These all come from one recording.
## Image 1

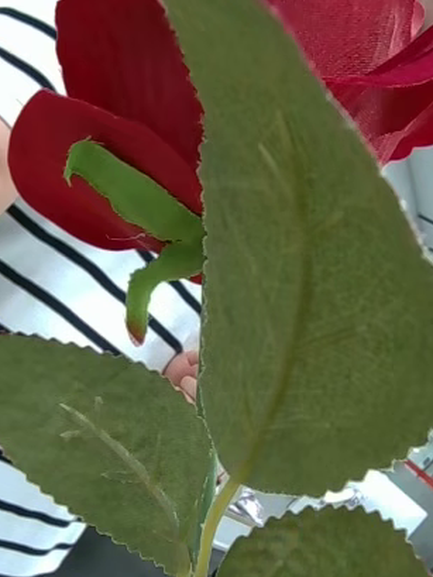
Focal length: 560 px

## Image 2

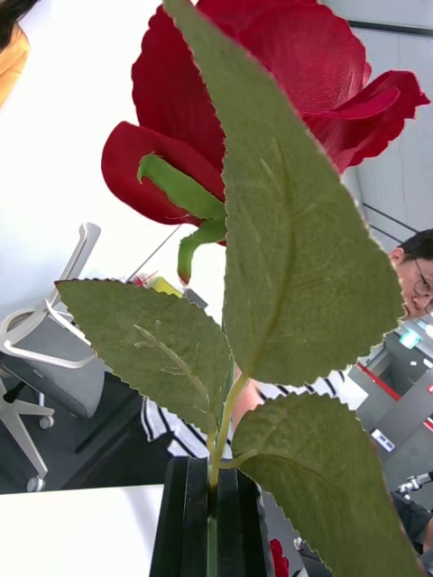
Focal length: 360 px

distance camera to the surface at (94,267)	86.0 inches
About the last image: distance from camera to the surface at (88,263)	84.1 inches
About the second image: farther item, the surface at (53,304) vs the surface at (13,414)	the surface at (13,414)
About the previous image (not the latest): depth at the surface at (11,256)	21.0 inches
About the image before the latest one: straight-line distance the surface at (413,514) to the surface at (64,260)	123.1 inches
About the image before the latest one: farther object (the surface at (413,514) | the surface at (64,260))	the surface at (413,514)
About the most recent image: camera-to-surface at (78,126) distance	62.3 inches
